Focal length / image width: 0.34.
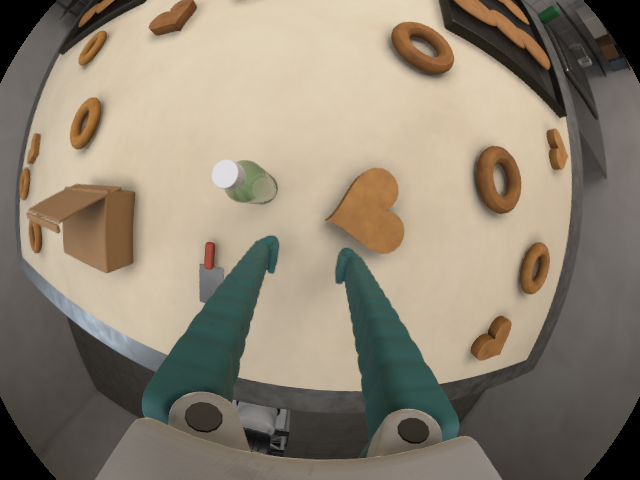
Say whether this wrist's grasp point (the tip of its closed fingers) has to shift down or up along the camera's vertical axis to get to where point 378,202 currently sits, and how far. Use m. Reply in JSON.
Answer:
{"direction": "up", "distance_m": 0.086}

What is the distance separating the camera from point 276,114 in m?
0.327

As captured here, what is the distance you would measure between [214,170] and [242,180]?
3.0 cm

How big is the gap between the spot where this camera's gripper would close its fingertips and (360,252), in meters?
0.113

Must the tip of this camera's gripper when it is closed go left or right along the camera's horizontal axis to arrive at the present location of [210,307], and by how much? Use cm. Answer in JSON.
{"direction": "left", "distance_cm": 3.6}

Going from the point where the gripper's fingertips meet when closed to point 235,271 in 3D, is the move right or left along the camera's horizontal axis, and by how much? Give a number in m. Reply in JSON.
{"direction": "left", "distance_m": 0.045}

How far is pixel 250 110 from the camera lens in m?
0.323

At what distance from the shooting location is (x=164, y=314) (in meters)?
0.371

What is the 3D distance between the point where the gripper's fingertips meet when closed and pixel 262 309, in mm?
157

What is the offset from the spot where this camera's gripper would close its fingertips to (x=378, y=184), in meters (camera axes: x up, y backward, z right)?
(0.114, -0.020, 0.109)

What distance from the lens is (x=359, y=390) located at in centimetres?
42.3

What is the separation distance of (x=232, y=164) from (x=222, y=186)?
2.2cm

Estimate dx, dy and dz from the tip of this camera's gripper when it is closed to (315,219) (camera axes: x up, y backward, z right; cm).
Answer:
(6.1, -5.7, 1.0)

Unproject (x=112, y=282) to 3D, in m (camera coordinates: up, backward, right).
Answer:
(-0.107, -0.354, -0.524)

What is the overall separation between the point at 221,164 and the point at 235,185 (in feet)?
0.080

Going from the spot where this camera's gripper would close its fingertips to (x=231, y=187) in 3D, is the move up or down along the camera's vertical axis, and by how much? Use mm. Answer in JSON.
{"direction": "up", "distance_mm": 76}

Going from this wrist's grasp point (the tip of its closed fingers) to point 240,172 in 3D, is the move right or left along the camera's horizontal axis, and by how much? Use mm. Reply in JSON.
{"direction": "left", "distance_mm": 56}

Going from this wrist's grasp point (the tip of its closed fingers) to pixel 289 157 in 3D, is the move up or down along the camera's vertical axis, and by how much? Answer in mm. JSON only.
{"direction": "up", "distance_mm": 166}

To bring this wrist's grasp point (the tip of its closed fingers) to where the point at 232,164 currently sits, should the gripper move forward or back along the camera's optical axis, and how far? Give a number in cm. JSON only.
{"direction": "back", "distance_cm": 12.5}

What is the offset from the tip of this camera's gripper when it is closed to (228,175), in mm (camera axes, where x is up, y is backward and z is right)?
(86, 124, -66)
